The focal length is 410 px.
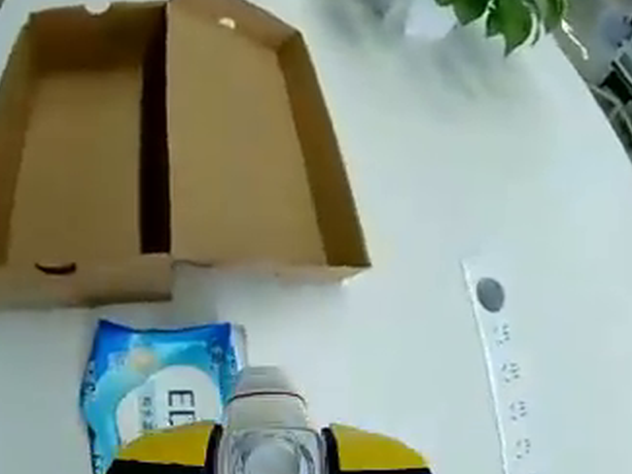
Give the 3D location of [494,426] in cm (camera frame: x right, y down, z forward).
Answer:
(18.4, 18.8, 35.3)

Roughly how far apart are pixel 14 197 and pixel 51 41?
17.8cm

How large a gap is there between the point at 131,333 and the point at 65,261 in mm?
104

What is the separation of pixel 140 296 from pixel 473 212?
0.372 m

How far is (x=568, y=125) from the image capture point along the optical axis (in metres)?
0.661

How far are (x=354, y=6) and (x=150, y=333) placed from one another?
1.941ft

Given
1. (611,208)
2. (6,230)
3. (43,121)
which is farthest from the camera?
(611,208)

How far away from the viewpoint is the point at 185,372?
26.3 centimetres

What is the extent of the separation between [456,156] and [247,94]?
0.901 ft

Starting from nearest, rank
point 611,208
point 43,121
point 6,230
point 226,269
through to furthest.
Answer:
point 226,269, point 6,230, point 43,121, point 611,208

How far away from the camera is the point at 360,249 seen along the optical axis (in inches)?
13.37

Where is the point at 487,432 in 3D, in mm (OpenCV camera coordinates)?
(173, 190, 348)

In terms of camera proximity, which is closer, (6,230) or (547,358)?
(6,230)

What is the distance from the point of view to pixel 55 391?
0.832ft

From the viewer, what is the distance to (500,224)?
47.2cm

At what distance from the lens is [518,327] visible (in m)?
0.413

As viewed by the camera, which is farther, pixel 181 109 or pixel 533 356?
pixel 533 356

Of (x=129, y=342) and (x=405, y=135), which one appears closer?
(x=129, y=342)

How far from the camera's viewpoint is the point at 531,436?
1.181 feet

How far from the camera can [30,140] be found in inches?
13.04

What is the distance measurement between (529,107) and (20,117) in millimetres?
748

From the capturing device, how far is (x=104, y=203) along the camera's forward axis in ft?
1.086

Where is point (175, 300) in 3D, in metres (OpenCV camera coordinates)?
(-0.113, 0.052, 0.317)
